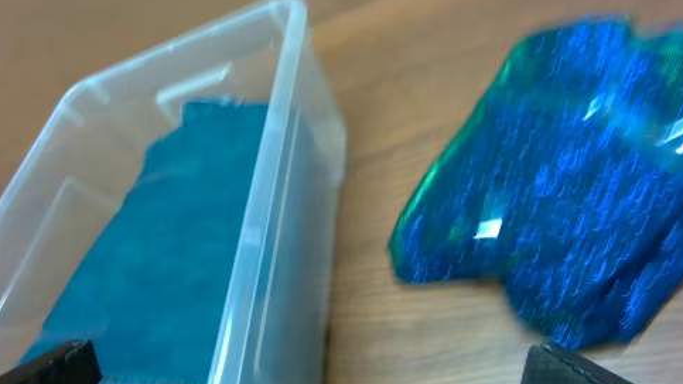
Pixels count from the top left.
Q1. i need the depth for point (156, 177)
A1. 0.381 meters

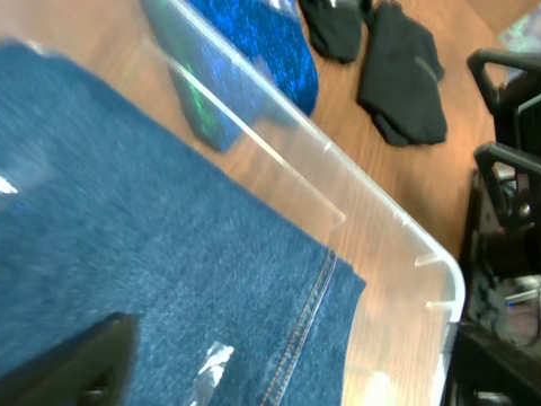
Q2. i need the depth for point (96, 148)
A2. 0.229 meters

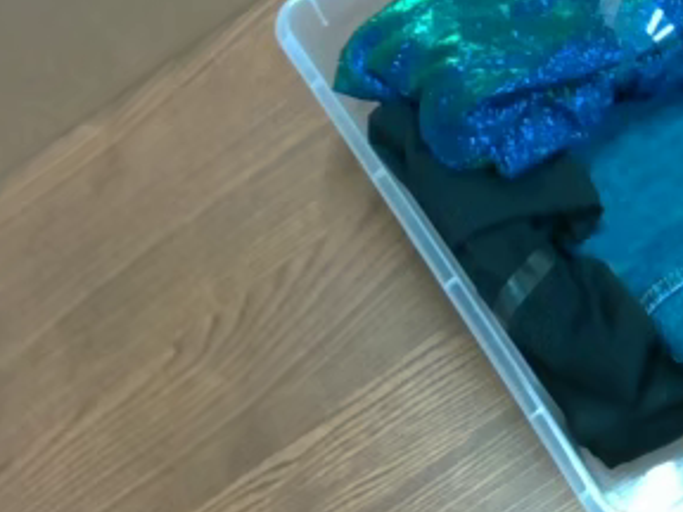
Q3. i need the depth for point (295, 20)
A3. 0.498 meters

